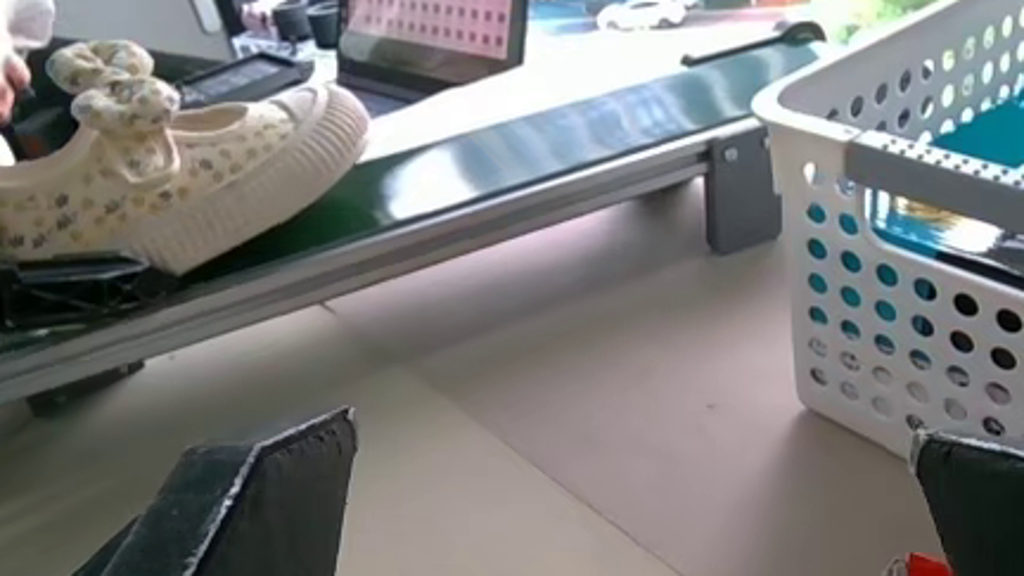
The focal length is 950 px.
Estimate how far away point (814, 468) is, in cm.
37.1
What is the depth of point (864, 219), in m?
0.310
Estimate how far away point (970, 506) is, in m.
0.092
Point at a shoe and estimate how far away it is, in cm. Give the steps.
Position in the image: (160, 176)
Edges: (151, 267), (169, 85)
Apparent span = √((169 - 151)² + (267 - 85)²) = 183 px
Actual span ≈ 6.7 cm
Distance from the camera = focal length · actual span / apparent span = 950 · 6.7 / 183 = 34.8 cm
